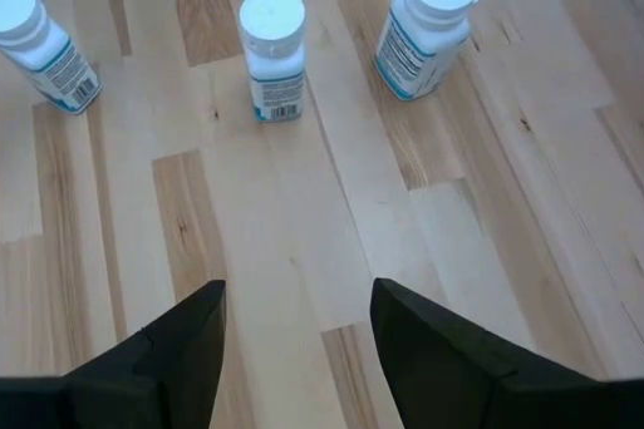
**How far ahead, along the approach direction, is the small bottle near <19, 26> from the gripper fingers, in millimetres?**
177

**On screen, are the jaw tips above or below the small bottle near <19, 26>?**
below

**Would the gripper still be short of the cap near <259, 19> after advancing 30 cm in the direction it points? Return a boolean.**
false

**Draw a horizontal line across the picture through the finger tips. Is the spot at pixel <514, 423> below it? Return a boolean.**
true

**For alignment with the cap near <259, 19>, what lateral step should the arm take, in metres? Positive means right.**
-0.013

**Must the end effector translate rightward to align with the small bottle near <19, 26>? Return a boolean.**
false

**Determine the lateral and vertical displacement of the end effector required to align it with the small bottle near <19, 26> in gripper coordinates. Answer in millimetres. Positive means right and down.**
-158, -84

